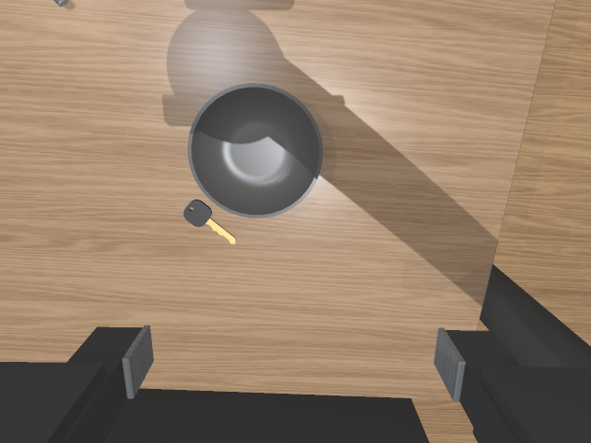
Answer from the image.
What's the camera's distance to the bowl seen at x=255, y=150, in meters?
0.35m.
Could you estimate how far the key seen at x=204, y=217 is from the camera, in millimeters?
373mm.
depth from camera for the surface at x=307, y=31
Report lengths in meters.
0.33m.
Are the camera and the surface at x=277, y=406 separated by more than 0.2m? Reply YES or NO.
YES.
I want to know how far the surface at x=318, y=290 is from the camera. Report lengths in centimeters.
40cm.
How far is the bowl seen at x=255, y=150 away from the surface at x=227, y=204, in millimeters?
53mm.
